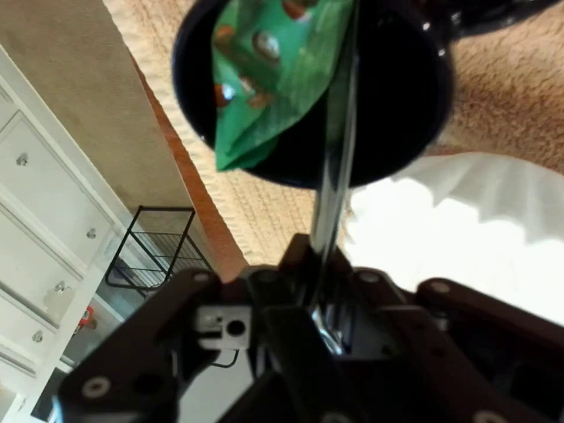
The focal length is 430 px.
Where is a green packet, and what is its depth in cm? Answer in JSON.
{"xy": [279, 76], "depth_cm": 12.9}
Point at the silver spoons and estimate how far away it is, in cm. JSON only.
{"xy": [335, 159], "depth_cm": 14.2}
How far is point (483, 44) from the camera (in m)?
0.190
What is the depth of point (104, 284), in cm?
195.2
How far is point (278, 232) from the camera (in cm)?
35.9
